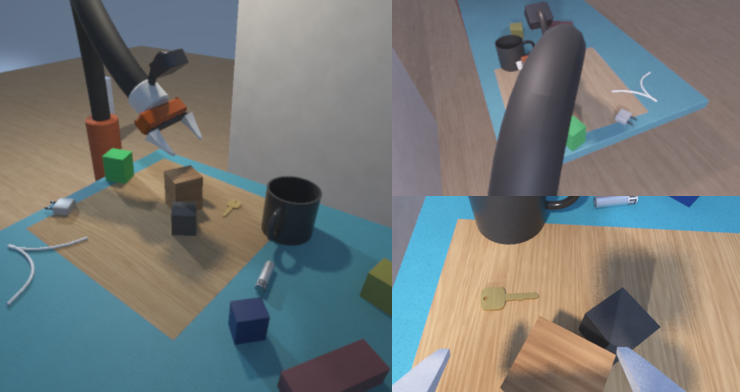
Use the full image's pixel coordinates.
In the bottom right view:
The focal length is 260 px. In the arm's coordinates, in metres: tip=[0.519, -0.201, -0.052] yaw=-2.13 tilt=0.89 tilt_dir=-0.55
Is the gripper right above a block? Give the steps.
Block: pixel (558, 370)
Spot straight below the gripper: (534, 369)
Error right in the image ~ 0.014 m
Error up in the image ~ -0.001 m
Image right, in the arm's axes = (cos(yaw), sin(yaw)) = (cos(-2.13), sin(-2.13)) = (-0.531, -0.848)
Image up, in the arm's axes = (-sin(yaw), cos(yaw)) = (0.848, -0.531)
Move = error right * image right + error up * image up = 0.014 * (-0.531, -0.848) + (-0.001) * (0.848, -0.531) = (-0.008, -0.011) m
New position = tip + move = (0.519, -0.201) + (-0.008, -0.011) = (0.511, -0.212) m
Length of the move = sqrt((-0.008)**2 + (-0.011)**2) = 0.014 m
Lined up (within 0.02 m)? 0.014 < 0.02, so yes
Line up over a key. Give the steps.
Key: pixel (500, 298)
Spot straight below the gripper: (534, 369)
Error right in the image ~ -0.031 m
Error up in the image ~ 0.072 m
Image right, in the arm's axes = (cos(yaw), sin(yaw)) = (cos(-2.13), sin(-2.13)) = (-0.531, -0.848)
Image up, in the arm's axes = (-sin(yaw), cos(yaw)) = (0.848, -0.531)
Move = error right * image right + error up * image up = -0.031 * (-0.531, -0.848) + 0.072 * (0.848, -0.531) = (0.078, -0.012) m
New position = tip + move = (0.519, -0.201) + (0.078, -0.012) = (0.597, -0.213) m
Length of the move = sqrt(0.078**2 + (-0.012)**2) = 0.079 m
Lined up to begin with (within 0.02 m)? 0.079 >= 0.02, so no
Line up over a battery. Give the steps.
Battery: pixel (615, 200)
Spot straight below the gripper: (534, 369)
Error right in the image ~ 0.095 m
Error up in the image ~ 0.190 m
Image right, in the arm's axes = (cos(yaw), sin(yaw)) = (cos(-2.13), sin(-2.13)) = (-0.531, -0.848)
Image up, in the arm's axes = (-sin(yaw), cos(yaw)) = (0.848, -0.531)
Move = error right * image right + error up * image up = 0.095 * (-0.531, -0.848) + 0.190 * (0.848, -0.531) = (0.111, -0.181) m
New position = tip + move = (0.519, -0.201) + (0.111, -0.181) = (0.630, -0.382) m
Length of the move = sqrt(0.111**2 + (-0.181)**2) = 0.212 m
Lined up to begin with (within 0.02 m)? 0.212 >= 0.02, so no
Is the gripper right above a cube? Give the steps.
Cube: pixel (617, 323)
Spot straight below the gripper: (534, 369)
Error right in the image ~ 0.062 m
Error up in the image ~ 0.035 m
Image right, in the arm's axes = (cos(yaw), sin(yaw)) = (cos(-2.13), sin(-2.13)) = (-0.531, -0.848)
Image up, in the arm's axes = (-sin(yaw), cos(yaw)) = (0.848, -0.531)
Move = error right * image right + error up * image up = 0.062 * (-0.531, -0.848) + 0.035 * (0.848, -0.531) = (-0.003, -0.071) m
New position = tip + move = (0.519, -0.201) + (-0.003, -0.071) = (0.516, -0.272) m
Length of the move = sqrt((-0.003)**2 + (-0.071)**2) = 0.071 m
Lined up (within 0.02 m)? 0.071 >= 0.02, so no
